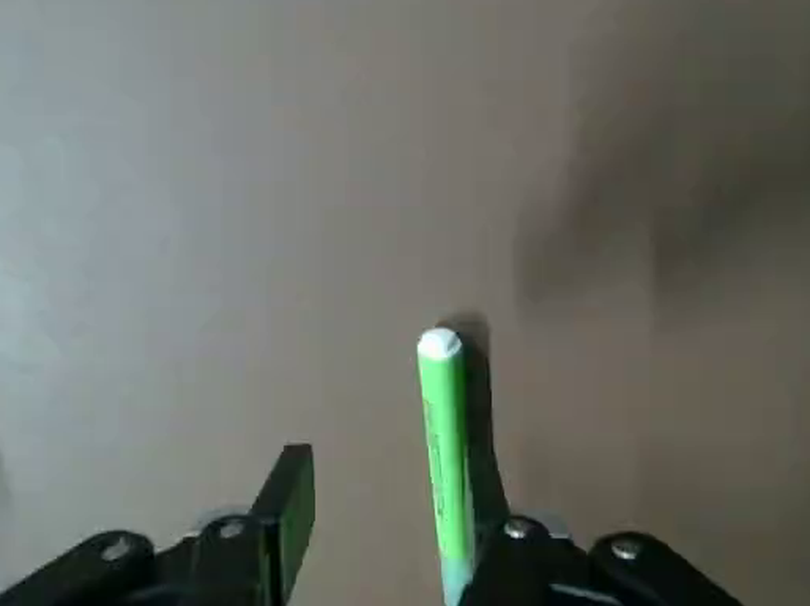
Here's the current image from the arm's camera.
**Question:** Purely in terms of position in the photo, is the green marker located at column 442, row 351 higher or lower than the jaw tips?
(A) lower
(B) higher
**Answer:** B

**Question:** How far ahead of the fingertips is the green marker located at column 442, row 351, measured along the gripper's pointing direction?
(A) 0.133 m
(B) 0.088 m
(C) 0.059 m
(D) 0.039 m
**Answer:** C

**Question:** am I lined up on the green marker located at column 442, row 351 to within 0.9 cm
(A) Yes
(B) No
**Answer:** B

